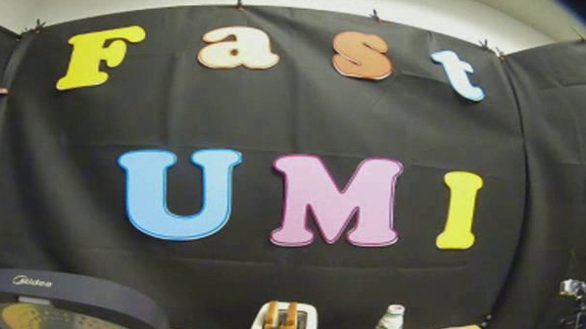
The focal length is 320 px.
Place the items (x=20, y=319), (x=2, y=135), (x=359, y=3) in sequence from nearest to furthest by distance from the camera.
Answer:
(x=20, y=319) → (x=2, y=135) → (x=359, y=3)

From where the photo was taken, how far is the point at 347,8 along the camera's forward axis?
97.8 cm

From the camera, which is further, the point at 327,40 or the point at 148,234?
the point at 327,40

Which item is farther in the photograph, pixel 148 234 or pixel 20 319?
pixel 148 234

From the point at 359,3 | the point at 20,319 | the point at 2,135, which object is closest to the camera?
the point at 20,319

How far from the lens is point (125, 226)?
2.446 feet

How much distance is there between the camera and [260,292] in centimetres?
78.9

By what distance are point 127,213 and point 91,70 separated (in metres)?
0.536

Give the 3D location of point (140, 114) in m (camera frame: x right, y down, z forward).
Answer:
(-0.418, -0.175, 0.799)

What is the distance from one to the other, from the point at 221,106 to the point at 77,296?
0.718 m

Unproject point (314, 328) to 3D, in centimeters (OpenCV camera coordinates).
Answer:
(6.5, 37.3, 56.3)

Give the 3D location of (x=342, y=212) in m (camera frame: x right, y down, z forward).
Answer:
(0.138, 0.144, 0.836)

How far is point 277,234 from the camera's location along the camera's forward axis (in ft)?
2.653

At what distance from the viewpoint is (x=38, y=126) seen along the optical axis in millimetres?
734

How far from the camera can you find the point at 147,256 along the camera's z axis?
75.3cm

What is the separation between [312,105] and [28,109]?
2.942 feet

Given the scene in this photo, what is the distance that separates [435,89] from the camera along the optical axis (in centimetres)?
93.6

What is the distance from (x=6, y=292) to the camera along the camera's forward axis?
0.156m

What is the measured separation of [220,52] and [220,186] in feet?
1.480

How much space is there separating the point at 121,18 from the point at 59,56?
25.8 centimetres

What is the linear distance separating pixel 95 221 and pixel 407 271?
2.968 ft

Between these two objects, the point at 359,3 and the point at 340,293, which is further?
the point at 359,3

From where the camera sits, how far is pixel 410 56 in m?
0.950
